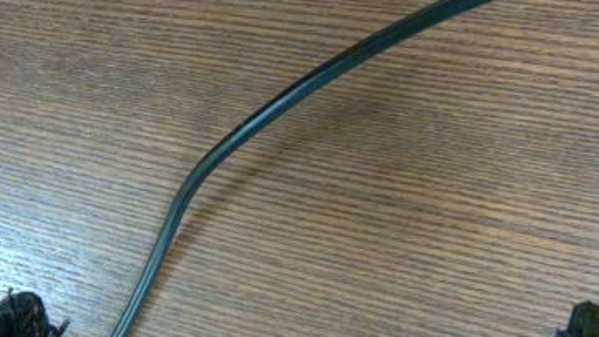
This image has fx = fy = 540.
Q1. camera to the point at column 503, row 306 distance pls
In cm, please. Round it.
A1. Estimated at 15 cm.

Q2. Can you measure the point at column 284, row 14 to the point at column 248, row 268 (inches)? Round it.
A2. The distance is about 3 in.

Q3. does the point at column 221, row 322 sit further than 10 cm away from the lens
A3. Yes.

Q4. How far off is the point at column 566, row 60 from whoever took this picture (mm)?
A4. The point at column 566, row 60 sits about 145 mm away.

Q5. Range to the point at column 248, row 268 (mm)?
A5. Roughly 172 mm.

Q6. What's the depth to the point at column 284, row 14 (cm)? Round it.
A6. It's 17 cm away.

